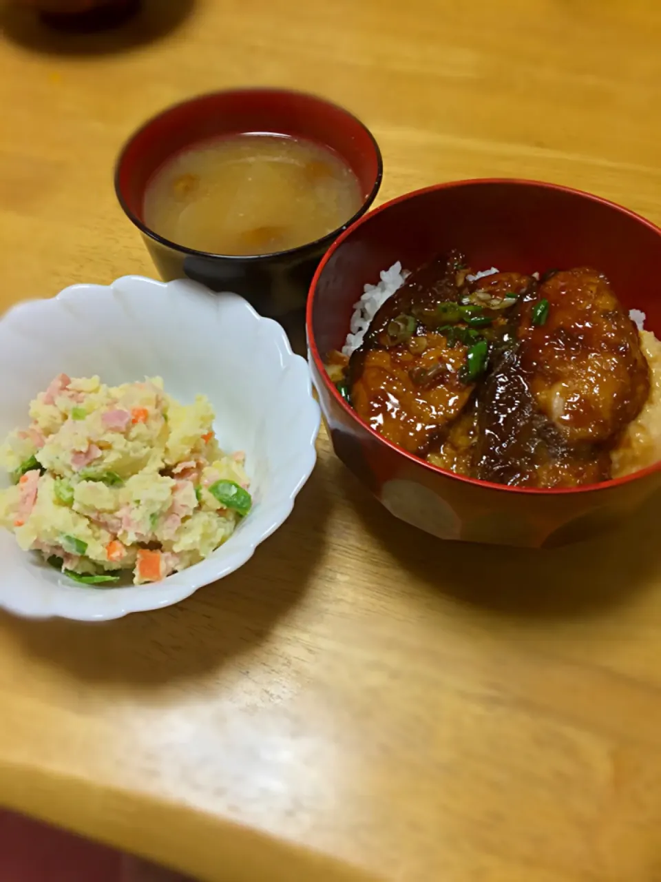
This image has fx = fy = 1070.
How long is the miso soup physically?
9.0 centimeters.
